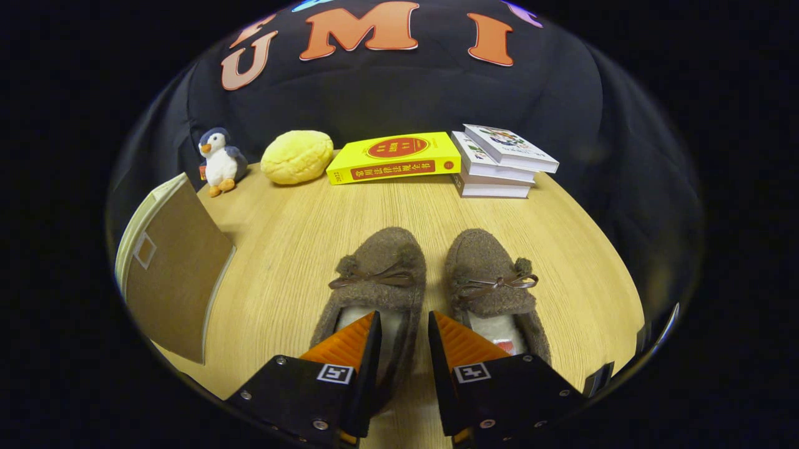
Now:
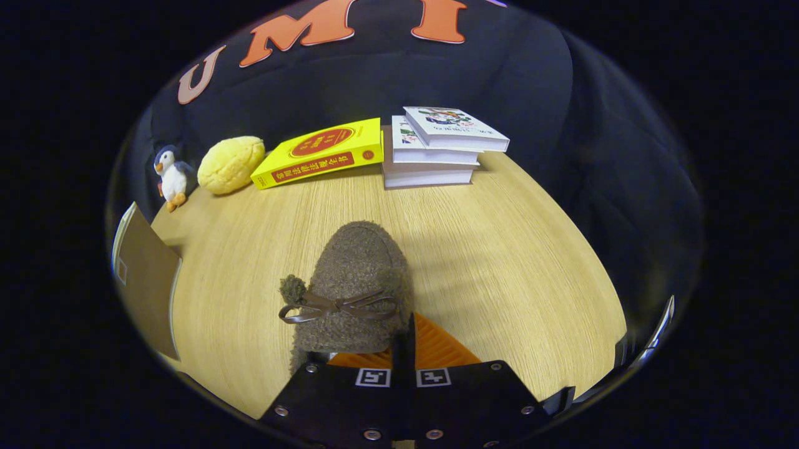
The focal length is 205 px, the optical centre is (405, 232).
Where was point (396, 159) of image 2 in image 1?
[471, 172]
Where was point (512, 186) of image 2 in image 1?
[558, 203]
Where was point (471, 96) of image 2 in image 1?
[517, 119]
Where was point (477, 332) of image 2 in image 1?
[548, 311]
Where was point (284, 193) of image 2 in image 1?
[362, 190]
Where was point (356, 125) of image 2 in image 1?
[427, 136]
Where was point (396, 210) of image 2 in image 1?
[475, 215]
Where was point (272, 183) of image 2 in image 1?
[349, 179]
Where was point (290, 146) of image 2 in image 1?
[363, 147]
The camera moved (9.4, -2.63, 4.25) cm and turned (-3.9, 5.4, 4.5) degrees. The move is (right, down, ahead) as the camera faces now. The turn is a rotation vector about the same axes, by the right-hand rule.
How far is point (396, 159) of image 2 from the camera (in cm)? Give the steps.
Same point in image 1: (471, 172)
Lens distortion: too large to triangulate
Estimated depth ≈ 31.0 cm
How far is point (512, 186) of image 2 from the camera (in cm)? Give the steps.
Same point in image 1: (558, 203)
Lens distortion: too large to triangulate
Estimated depth ≈ 33.6 cm
